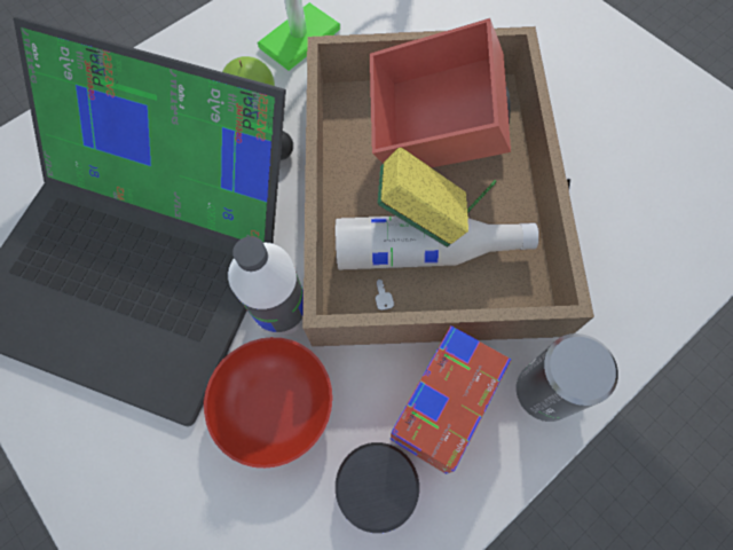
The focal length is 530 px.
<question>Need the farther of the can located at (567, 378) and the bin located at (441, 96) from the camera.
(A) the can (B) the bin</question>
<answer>B</answer>
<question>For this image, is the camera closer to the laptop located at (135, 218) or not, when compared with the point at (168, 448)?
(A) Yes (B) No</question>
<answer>B</answer>
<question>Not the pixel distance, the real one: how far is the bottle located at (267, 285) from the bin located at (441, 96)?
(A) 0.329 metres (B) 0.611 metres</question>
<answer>A</answer>
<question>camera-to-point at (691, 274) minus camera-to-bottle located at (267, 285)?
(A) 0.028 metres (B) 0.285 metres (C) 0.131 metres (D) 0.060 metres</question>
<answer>C</answer>
